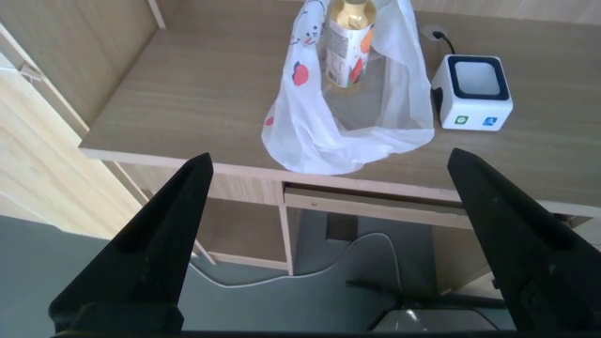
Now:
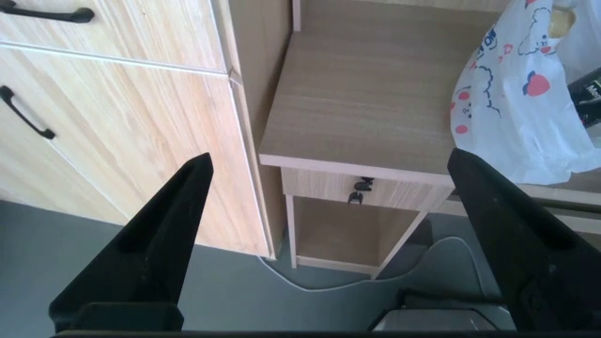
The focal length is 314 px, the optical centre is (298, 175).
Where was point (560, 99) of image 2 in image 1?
[315, 88]
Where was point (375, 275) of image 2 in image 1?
[290, 271]
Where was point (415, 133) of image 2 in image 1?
[238, 126]
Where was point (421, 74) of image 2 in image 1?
[269, 68]
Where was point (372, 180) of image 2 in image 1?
hidden
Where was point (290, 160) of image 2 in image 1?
[106, 153]
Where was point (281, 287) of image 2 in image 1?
[199, 283]
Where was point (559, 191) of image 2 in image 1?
[363, 182]
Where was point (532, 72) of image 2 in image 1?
[298, 62]
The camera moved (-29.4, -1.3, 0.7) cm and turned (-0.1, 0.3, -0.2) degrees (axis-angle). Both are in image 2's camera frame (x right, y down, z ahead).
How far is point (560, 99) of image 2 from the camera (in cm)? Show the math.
Match in image 1: (315, 88)
Lens distortion: small
Corrected for the turn = (315, 88) rotated by (0.1, -0.3, 0.2) degrees = (314, 87)
Shift in x = 314 − 560 = -246 px
Pixels from centre = 314 − 298 = 16 px
Depth = (focal length × move right − pixels from centre × move ahead) ÷ shift = (314 × (-29.4) − 16 × 0.7) ÷ (-246) = (-9231.6 − 11.2) ÷ (-246) = -9242.8 ÷ (-246) = 37.6 cm
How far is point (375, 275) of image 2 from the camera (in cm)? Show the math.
Match in image 1: (290, 271)
Lens distortion: small
Corrected for the turn = (290, 271) rotated by (0.1, -0.3, 0.2) degrees = (288, 270)
Shift in x = 288 − 375 = -87 px
Pixels from centre = 288 − 298 = -10 px
Depth = (focal length × move right − pixels from centre × move ahead) ÷ shift = (314 × (-29.4) − (-10) × 0.7) ÷ (-87) = (-9231.6 − (-7)) ÷ (-87) = -9224.6 ÷ (-87) = 106.0 cm
